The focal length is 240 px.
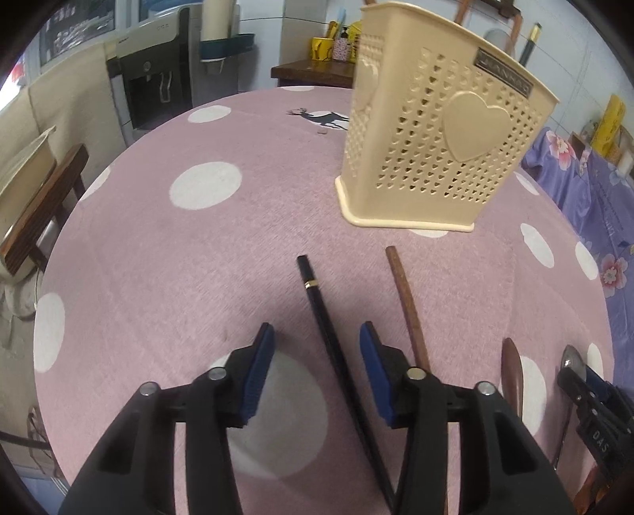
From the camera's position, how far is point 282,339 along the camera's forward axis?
0.127 m

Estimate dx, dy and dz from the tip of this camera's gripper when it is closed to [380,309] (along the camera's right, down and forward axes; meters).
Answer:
(0.039, -0.008, 0.013)

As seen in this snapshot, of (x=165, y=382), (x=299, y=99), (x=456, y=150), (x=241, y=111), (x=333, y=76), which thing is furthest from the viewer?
(x=333, y=76)

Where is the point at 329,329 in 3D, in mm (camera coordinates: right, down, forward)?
(6, 35, 131)

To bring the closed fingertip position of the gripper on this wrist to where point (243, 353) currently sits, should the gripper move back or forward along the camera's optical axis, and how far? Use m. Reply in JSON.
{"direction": "back", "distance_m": 0.041}

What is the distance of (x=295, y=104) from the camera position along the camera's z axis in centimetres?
32.3

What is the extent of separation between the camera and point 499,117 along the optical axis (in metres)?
0.096

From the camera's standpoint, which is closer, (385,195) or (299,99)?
(385,195)

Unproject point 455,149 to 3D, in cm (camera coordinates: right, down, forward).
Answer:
(8.7, -7.4, 12.3)

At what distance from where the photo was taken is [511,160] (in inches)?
4.94

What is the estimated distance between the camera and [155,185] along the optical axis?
18.9 cm

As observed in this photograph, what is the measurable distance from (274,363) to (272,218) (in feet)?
0.341

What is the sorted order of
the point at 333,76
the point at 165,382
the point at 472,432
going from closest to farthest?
the point at 472,432
the point at 165,382
the point at 333,76

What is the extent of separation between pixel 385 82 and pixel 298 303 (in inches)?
5.18

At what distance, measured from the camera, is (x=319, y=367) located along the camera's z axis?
12.1 centimetres

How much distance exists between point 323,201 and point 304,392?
0.468 ft

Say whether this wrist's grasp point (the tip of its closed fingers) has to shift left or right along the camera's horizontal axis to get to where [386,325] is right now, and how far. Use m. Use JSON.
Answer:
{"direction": "right", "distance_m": 0.041}

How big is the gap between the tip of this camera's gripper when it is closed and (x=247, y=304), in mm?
43

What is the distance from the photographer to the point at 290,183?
0.202 meters

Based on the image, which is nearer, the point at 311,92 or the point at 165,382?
the point at 165,382

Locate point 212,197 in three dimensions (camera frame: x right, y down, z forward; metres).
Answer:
(-0.088, -0.058, 0.184)

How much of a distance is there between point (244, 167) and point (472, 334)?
0.237m

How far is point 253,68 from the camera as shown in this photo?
607 mm

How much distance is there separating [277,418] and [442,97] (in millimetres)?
188

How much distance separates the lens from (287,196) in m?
0.192

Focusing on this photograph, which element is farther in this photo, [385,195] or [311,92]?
[311,92]

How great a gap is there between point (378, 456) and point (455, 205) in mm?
185
